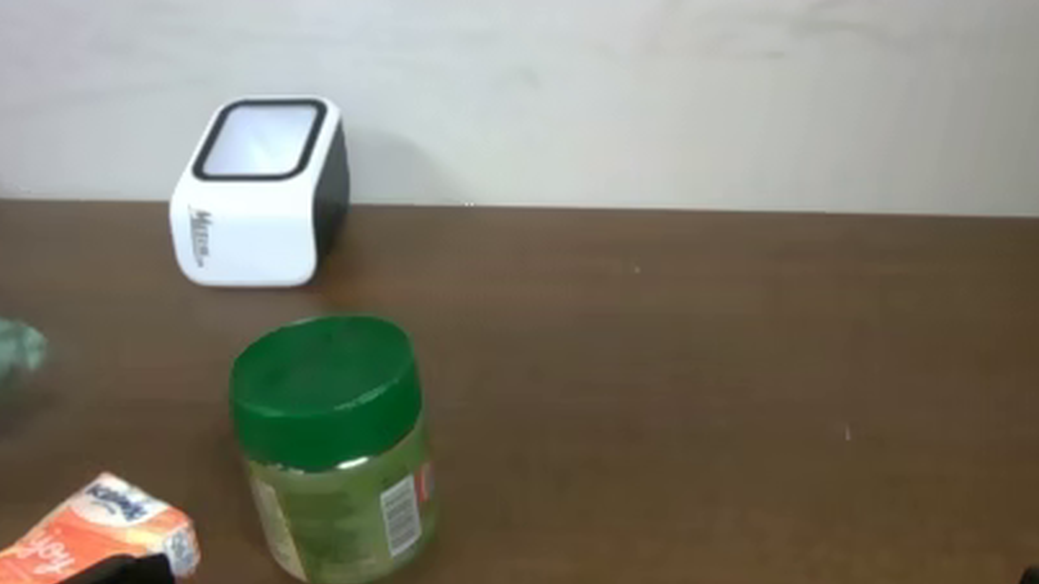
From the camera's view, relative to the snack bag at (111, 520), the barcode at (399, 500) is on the right.
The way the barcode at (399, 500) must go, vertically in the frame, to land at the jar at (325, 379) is up.
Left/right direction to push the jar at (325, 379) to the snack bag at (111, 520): left.
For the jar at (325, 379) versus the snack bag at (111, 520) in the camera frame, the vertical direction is up.
